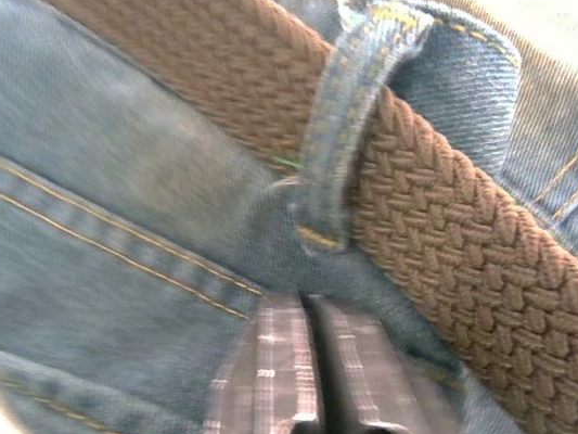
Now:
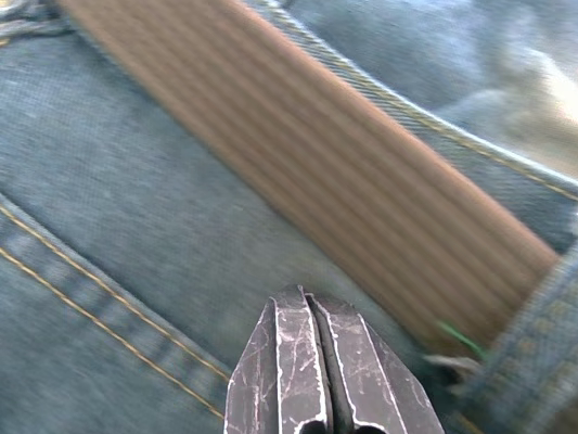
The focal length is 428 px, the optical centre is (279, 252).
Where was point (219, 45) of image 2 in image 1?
out of view
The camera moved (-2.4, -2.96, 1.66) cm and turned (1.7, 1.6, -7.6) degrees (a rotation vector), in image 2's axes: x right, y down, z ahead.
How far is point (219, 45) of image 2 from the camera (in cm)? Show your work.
In image 1: out of view, so can't triangulate
Depth by eye ≈ 10.3 cm
